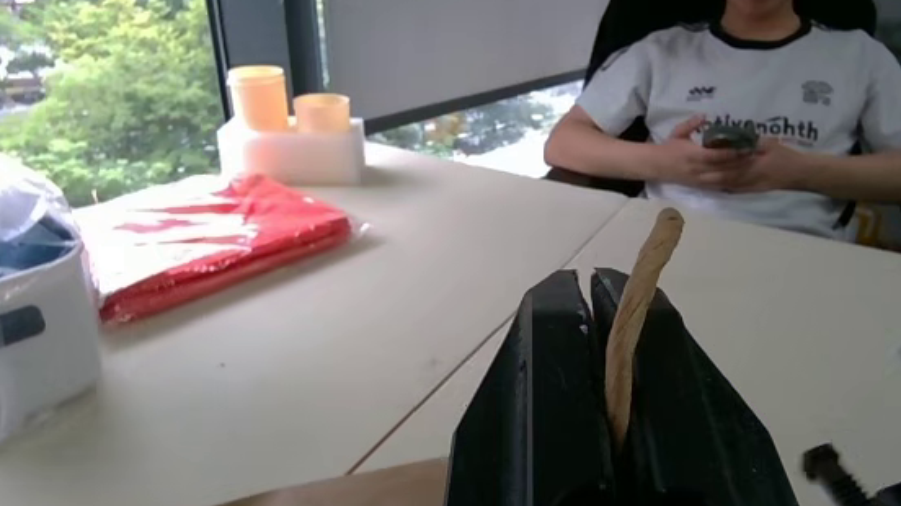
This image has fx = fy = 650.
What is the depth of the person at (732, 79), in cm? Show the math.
Physical span ≈ 47.5 cm
Edge pixels: (557, 166), (837, 29)
Span in pixels = √((837 - 557)² + (166 - 29)²) = 312 px
Depth = focal length · physical span / span in pixels = 650 · 47.5 / 312 = 99.0 cm
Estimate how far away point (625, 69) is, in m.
1.041
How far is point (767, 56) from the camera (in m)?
0.978
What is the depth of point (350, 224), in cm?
61.7
